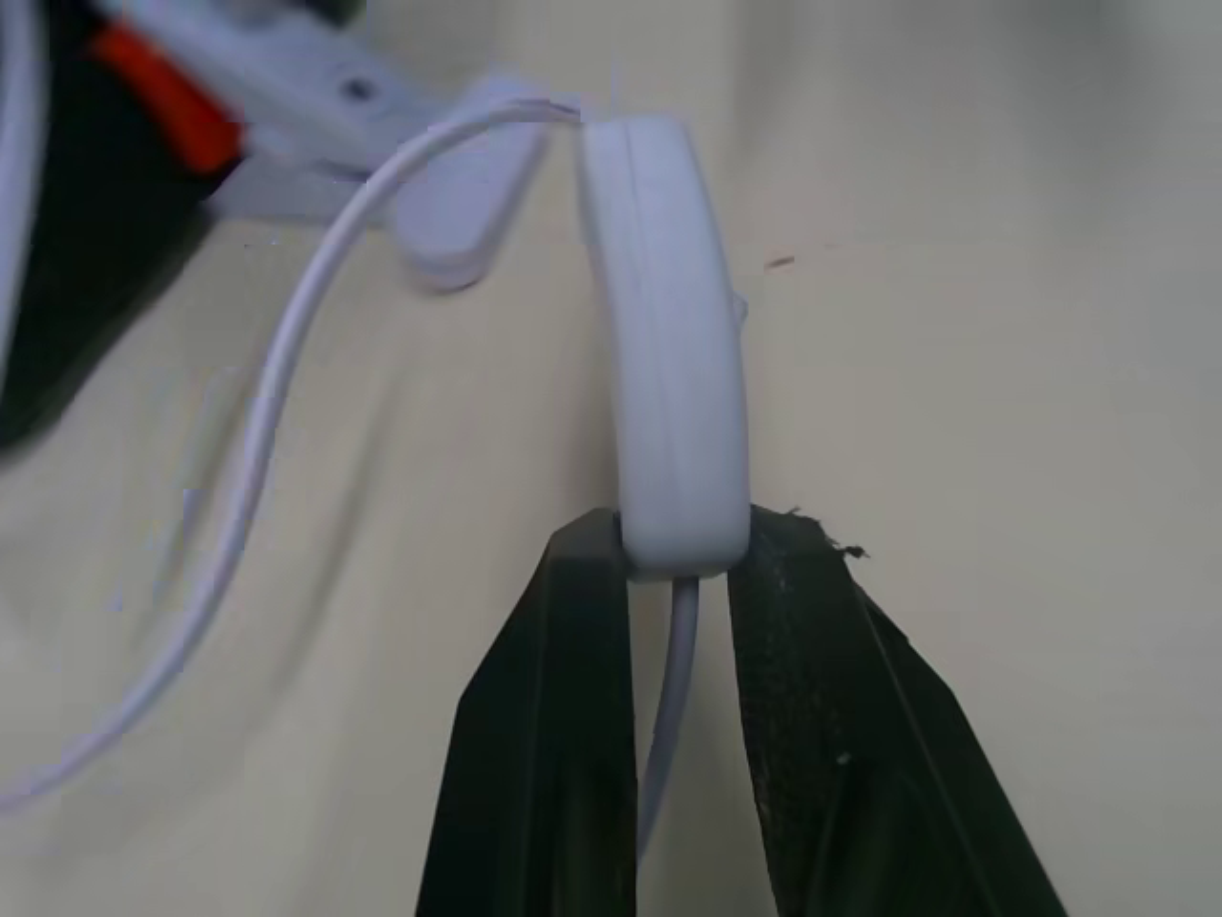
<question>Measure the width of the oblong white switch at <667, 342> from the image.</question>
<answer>around 1.4 cm</answer>
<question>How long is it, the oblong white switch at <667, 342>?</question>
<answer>around 5.3 cm</answer>
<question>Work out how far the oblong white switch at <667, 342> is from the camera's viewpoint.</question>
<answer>around 8.0 cm</answer>
